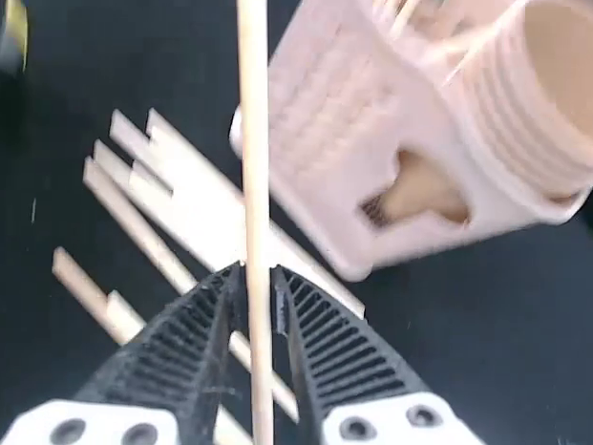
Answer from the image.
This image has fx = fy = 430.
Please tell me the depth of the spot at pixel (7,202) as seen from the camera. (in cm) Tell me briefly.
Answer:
Approximately 23.8 centimeters.
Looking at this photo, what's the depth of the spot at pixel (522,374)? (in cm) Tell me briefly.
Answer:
About 34.1 centimeters.
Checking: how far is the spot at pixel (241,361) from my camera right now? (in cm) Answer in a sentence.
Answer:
It's 26.4 centimeters away.
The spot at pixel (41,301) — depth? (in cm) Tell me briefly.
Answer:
Close to 23.3 centimeters.
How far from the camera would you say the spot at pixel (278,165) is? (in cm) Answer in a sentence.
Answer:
It's roughly 30.3 centimeters from the lens.
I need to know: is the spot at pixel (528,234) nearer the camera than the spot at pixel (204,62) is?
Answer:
no
